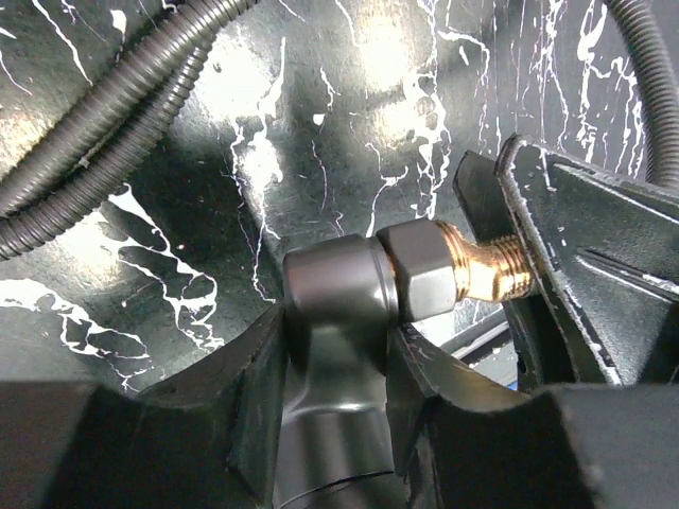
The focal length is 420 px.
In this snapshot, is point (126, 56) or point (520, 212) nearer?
point (520, 212)

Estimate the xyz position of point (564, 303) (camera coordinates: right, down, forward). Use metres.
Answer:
(0.065, 0.013, 0.119)

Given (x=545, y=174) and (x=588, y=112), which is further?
(x=588, y=112)

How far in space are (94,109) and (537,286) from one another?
0.163m

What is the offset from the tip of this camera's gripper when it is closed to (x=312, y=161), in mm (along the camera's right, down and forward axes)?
(-13, -69, 63)

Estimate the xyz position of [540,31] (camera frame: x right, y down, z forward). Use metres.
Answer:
(0.117, -0.133, 0.240)

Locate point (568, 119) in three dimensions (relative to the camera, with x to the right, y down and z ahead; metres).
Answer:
(0.155, -0.095, 0.280)

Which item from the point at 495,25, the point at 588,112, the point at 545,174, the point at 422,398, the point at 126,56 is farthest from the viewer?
the point at 588,112

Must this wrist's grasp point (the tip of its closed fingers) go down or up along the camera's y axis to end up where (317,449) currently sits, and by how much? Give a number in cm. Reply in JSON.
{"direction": "down", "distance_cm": 3.9}

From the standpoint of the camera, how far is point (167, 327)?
0.215 metres

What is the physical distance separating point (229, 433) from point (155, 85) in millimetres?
138

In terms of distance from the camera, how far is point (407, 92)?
0.719 feet

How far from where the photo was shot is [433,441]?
0.223 feet

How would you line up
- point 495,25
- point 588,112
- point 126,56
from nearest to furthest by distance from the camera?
point 126,56
point 495,25
point 588,112

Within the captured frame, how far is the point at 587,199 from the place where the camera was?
11.5 cm

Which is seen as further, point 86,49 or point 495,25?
point 495,25

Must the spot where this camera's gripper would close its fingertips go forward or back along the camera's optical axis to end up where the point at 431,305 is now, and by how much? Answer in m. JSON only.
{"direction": "back", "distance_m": 0.037}

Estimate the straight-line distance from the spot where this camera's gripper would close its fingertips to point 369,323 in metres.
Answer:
0.039

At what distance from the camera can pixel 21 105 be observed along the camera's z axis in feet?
0.499

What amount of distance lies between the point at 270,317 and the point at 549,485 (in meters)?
0.094

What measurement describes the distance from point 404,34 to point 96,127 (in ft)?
0.485

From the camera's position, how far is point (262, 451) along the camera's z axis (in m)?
0.091

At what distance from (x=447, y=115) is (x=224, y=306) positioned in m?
0.165

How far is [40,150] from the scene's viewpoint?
0.150 meters

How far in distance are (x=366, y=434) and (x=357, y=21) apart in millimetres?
178

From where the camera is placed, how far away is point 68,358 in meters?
0.199

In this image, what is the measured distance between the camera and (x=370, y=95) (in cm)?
21.1
